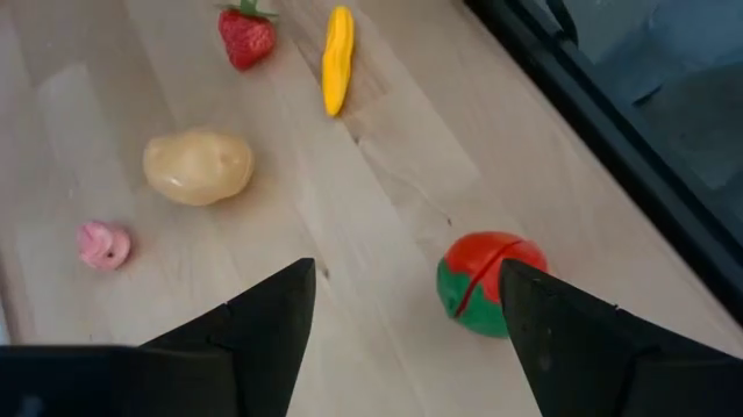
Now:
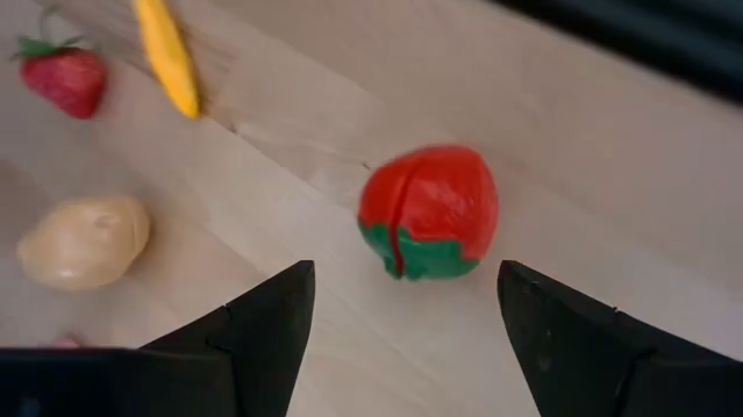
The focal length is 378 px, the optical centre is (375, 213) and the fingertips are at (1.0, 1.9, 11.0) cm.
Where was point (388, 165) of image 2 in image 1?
[483, 235]
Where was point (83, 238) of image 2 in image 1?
[203, 163]
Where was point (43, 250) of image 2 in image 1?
[170, 156]
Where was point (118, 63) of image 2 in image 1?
[288, 44]
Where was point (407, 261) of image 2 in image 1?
[467, 310]
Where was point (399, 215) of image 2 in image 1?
[481, 275]
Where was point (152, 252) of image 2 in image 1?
[238, 198]
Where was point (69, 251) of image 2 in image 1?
[188, 168]
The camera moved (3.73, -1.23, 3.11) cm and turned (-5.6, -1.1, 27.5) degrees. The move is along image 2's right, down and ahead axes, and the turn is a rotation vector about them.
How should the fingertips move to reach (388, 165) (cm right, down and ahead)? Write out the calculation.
In image 1: (483, 235)
Lens distortion: small
Without the rotation = (483, 235) rotated by (5.6, 1.1, -27.5) degrees = (480, 145)
Shift in x = 480 - 388 = 92 px
Pixels from centre = 480 - 375 = 105 px
Depth = (focal length * move right - pixels from centre * move ahead) / shift = (378 * 3.73 - 105 * 3.11) / 92 = (1409.94 - 326.55) / 92 = 1083.39 / 92 = 11.8 cm
Right of the camera = (x - centre x) * depth / focal length = (388 - 375) * 11.8 / 378 = 0.4 cm
Down from the camera = (y - centre y) * depth / focal length = (165 - 213) * 11.8 / 378 = -1.5 cm
Offset = (right, down, depth) - fingertips = (0.4, -1.5, 11.8) - (1.0, 1.9, 11.0) = (-0.6, -3.4, 0.8) cm
Between the fingers? no
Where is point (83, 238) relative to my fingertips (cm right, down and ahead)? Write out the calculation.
In image 1: (203, 163)
Lens distortion: small
Without the rotation = (203, 163) rotated by (5.6, 1.1, -27.5) degrees = (198, 211)
Shift in x = 198 - 83 = 115 px
Pixels from centre = 198 - 375 = -177 px
Depth = (focal length * move right - pixels from centre * move ahead) / shift = (378 * 3.73 - (-177) * 3.11) / 115 = (1409.94 - (-550.47)) / 115 = 1960.41 / 115 = 17.0 cm
Right of the camera ~ -13.3 cm
Down from the camera ~ 1.2 cm
Offset = (right, down, depth) - fingertips = (-13.3, 1.2, 17.0) - (1.0, 1.9, 11.0) = (-14.3, -0.7, 6.0) cm
Between the fingers? no
